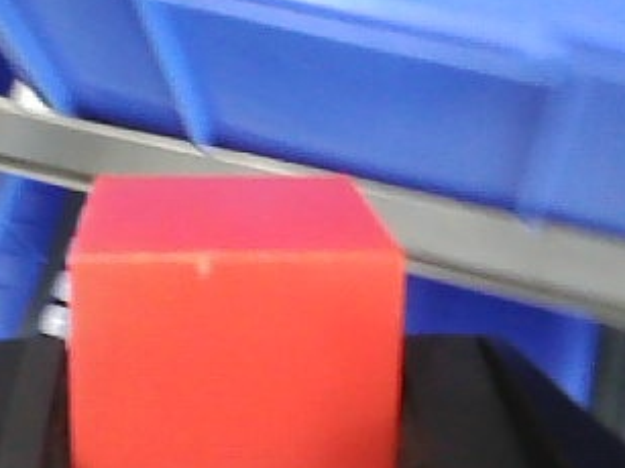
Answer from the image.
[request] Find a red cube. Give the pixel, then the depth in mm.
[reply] <237, 373>, 105 millimeters
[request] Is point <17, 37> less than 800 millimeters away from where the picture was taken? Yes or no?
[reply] Yes
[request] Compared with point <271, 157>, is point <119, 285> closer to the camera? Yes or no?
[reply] Yes
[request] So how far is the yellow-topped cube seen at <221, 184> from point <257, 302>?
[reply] Yellow-topped cube not visible
